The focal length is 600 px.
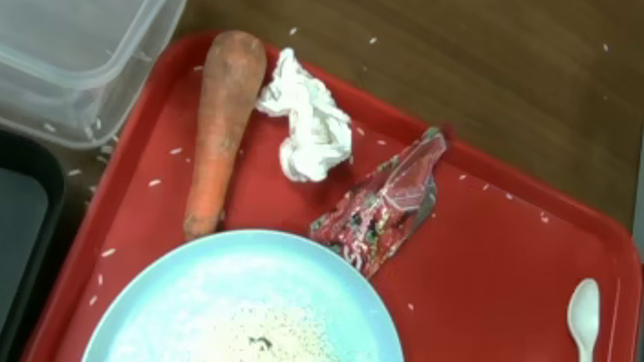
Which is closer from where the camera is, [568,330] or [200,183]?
[200,183]

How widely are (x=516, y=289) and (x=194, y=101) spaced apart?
0.26 meters

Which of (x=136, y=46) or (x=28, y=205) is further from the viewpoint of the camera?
(x=136, y=46)

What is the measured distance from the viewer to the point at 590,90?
51.3 cm

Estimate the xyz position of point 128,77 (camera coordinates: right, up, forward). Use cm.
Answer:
(-11.2, 6.0, 37.1)

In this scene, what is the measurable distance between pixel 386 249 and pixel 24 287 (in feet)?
0.69

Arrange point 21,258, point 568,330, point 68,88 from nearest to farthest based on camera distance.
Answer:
1. point 21,258
2. point 68,88
3. point 568,330

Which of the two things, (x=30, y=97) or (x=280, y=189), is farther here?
(x=280, y=189)

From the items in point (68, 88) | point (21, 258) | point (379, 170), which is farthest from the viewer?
point (379, 170)

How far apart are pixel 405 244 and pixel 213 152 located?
0.14 metres

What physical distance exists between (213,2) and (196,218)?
149 millimetres

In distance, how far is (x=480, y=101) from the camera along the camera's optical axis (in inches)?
18.29

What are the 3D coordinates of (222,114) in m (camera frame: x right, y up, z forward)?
(-0.056, 0.038, 0.358)

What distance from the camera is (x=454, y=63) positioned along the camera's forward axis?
0.47 m

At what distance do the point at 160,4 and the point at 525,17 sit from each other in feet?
0.99

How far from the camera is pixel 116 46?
374 mm

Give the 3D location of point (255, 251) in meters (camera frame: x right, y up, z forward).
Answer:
(-0.038, -0.042, 0.360)

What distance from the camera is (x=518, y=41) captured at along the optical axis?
49.5 cm

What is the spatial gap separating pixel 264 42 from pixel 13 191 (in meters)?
0.17

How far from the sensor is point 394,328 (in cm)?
37.2

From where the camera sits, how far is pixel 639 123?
0.53 metres

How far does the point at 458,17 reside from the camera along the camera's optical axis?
47.8cm

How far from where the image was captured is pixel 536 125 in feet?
1.58
